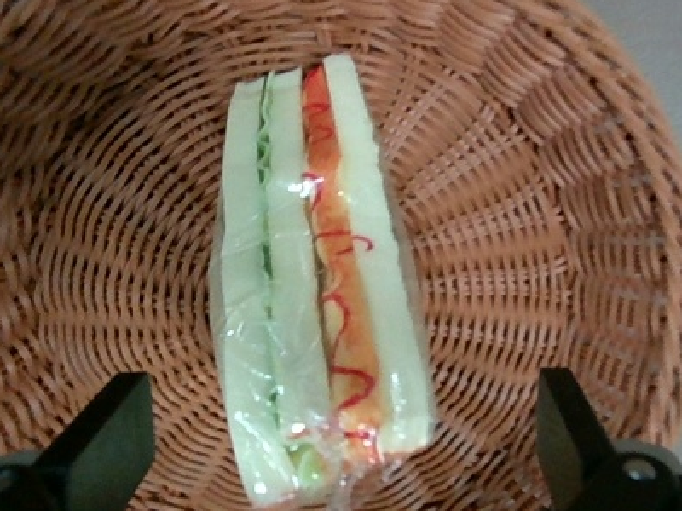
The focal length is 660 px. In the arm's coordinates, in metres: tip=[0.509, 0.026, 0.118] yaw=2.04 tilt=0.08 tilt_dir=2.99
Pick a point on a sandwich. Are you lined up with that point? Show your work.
Sandwich: pixel (321, 290)
Spot straight below the gripper: (384, 326)
Gap right in the picture ≈ -0.018 m
Gap up in the picture ≈ 0.010 m
Picture right, in the arm's axes = (cos(yaw), sin(yaw)) = (cos(2.04), sin(2.04)) = (-0.452, 0.892)
Picture up, in the arm's axes = (-sin(yaw), cos(yaw)) = (-0.892, -0.452)
Move = gap right * picture right + gap up * picture up = -0.018 * (-0.452, 0.892) + 0.010 * (-0.892, -0.452) = (-0.001, -0.021) m
Target = tip + move = (0.509, 0.026) + (-0.001, -0.021) = (0.508, 0.005) m
Length of the move = sqrt((-0.001)^2 + (-0.021)^2) = 0.021 m
Lined up (within 0.02 m)? 0.021 >= 0.02, so no
